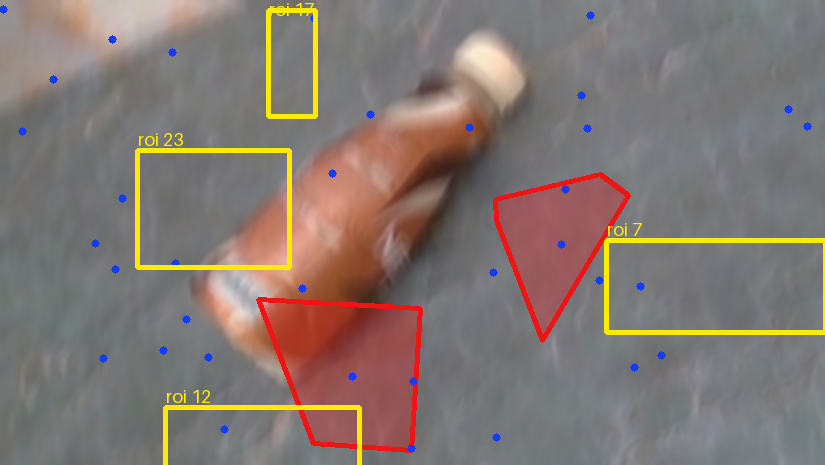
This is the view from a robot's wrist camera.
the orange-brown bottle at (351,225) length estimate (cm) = 16.3
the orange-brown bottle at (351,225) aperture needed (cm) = 5.0
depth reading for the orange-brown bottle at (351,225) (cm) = 41.8
